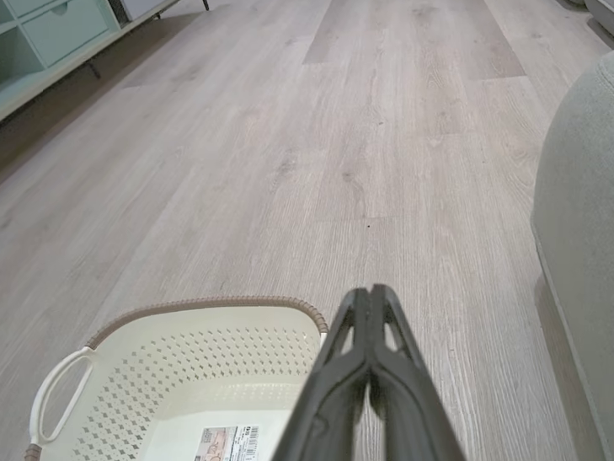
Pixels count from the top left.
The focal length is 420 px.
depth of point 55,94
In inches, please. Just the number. 78.6
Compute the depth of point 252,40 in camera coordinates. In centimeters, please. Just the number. 202.6
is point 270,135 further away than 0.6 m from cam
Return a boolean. true
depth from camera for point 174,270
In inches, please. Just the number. 34.0
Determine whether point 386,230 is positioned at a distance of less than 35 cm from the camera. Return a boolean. false
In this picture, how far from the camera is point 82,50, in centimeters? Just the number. 163.4
